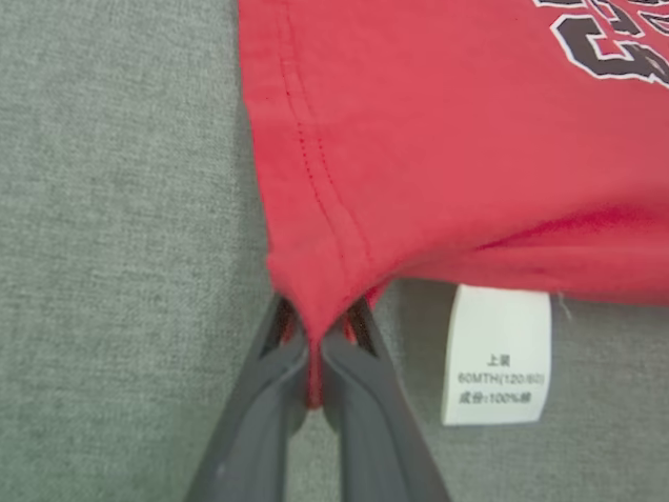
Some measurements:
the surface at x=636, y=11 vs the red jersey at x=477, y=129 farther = the surface at x=636, y=11
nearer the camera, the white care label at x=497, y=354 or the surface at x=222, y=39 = the white care label at x=497, y=354
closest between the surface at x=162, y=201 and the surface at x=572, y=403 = the surface at x=162, y=201
